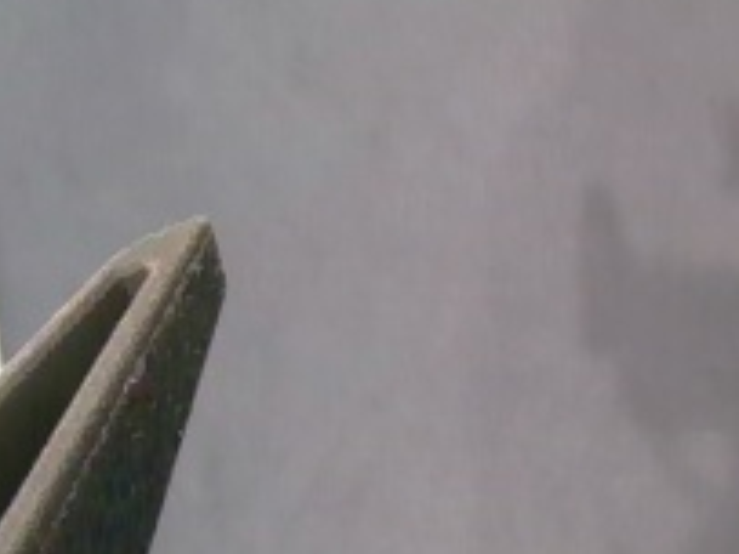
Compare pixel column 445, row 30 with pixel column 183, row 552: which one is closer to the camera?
Pixel column 445, row 30 sits closer.
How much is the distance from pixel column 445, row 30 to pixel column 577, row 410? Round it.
I'd say 12cm.
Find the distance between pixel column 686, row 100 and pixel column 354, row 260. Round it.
Close to 12cm.
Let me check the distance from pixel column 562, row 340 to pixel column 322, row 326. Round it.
It comes to 8cm.
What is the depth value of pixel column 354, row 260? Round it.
Depth: 38cm.
